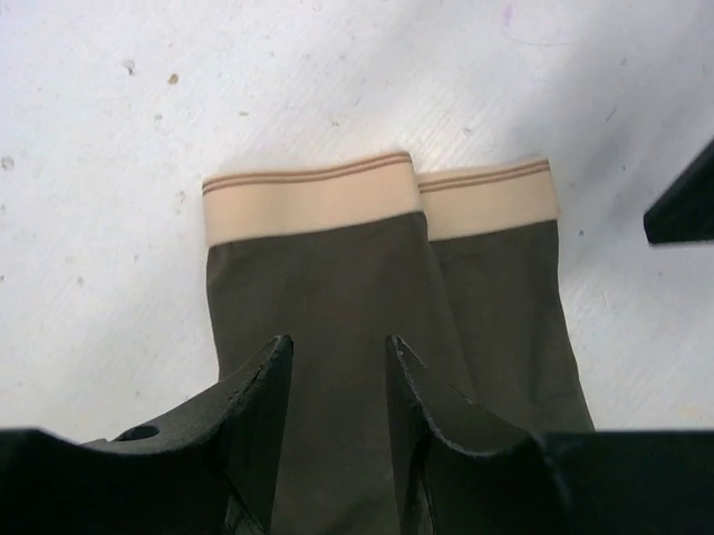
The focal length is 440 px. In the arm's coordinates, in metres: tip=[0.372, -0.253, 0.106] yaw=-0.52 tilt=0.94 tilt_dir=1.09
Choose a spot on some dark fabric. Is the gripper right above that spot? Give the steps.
Dark fabric: pixel (499, 273)
Where the gripper would land: (355, 331)
Gap right in the picture ≈ 0.079 m
Gap up in the picture ≈ 0.031 m
Picture right, in the arm's axes = (cos(yaw), sin(yaw)) = (cos(-0.52), sin(-0.52)) = (0.868, -0.497)
Picture up, in the arm's axes = (-sin(yaw), cos(yaw)) = (0.497, 0.868)
Move = gap right * picture right + gap up * picture up = 0.079 * (0.868, -0.497) + 0.031 * (0.497, 0.868) = (0.084, -0.012) m
Target = tip + move = (0.372, -0.253) + (0.084, -0.012) = (0.456, -0.265) m
Length of the move = sqrt(0.084^2 + (-0.012)^2) = 0.085 m
Lined up (within 0.02 m)? 0.085 >= 0.02, so no
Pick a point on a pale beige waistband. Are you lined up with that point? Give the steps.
Pale beige waistband: pixel (266, 203)
Where the gripper would land: (355, 331)
Gap right in the picture ≈ -0.049 m
Gap up in the picture ≈ 0.070 m
Picture right, in the arm's axes = (cos(yaw), sin(yaw)) = (cos(-0.52), sin(-0.52)) = (0.868, -0.497)
Picture up, in the arm's axes = (-sin(yaw), cos(yaw)) = (0.497, 0.868)
Move = gap right * picture right + gap up * picture up = -0.049 * (0.868, -0.497) + 0.070 * (0.497, 0.868) = (-0.008, 0.085) m
Target = tip + move = (0.372, -0.253) + (-0.008, 0.085) = (0.364, -0.168) m
Length of the move = sqrt((-0.008)^2 + 0.085^2) = 0.085 m
Lined up (within 0.02 m)? 0.085 >= 0.02, so no
